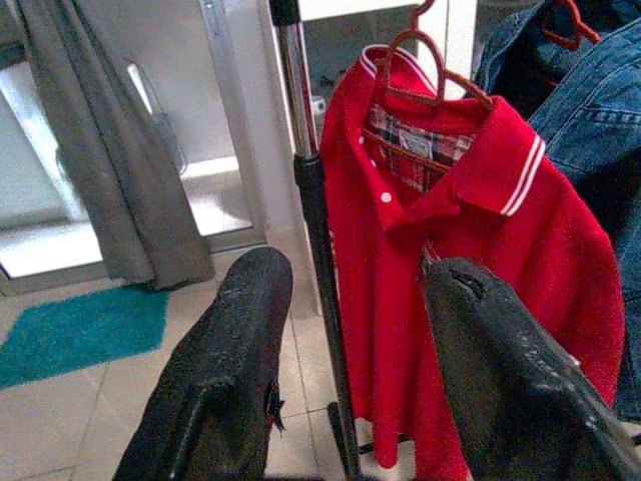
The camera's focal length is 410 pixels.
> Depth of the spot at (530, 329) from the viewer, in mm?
67 millimeters, roughly.
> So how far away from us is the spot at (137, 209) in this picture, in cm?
Roughly 108.2 centimeters.
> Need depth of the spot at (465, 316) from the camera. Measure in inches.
About 2.9 inches from the camera.
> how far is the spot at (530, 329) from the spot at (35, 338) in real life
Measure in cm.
Roughly 142.0 centimeters.
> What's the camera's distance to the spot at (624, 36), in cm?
I'd say 30.0 centimeters.
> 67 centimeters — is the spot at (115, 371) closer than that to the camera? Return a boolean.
false
